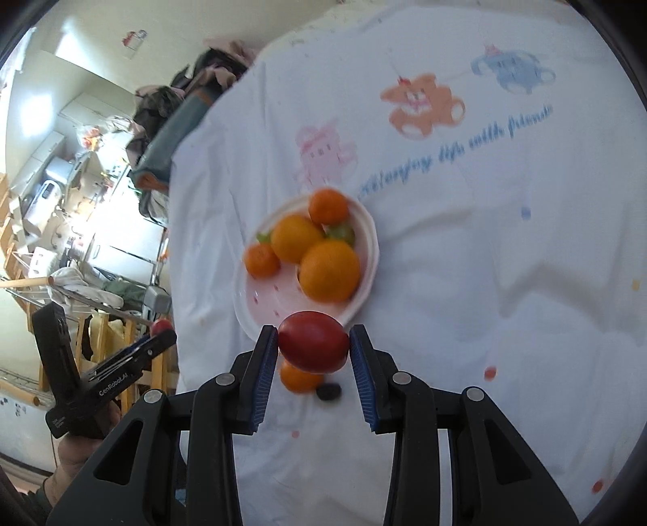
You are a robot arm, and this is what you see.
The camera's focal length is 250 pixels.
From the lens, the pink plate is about 31.4 centimeters away.
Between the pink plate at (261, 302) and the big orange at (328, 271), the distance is 13.0 centimeters.
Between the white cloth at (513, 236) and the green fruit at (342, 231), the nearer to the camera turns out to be the white cloth.
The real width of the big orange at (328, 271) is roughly 5.8 centimeters.
